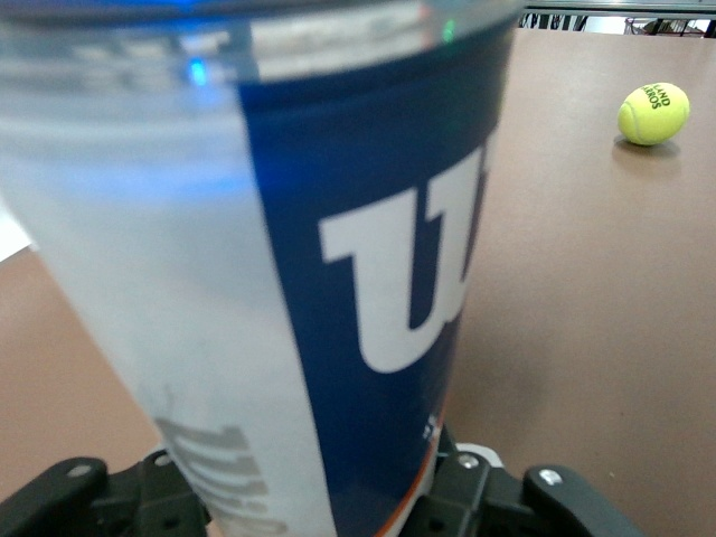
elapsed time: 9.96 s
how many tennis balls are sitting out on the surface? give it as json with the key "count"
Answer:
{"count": 1}
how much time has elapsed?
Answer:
9.96 seconds have elapsed.
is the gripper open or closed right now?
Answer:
open, around a container
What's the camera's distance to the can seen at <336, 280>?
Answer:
The can seen at <336, 280> sits about 0.075 m away.
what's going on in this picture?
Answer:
a blue and clear or whitish container is right up close between black gripper fingers, with a yellow-green tennis ball behind it on a brown surface.
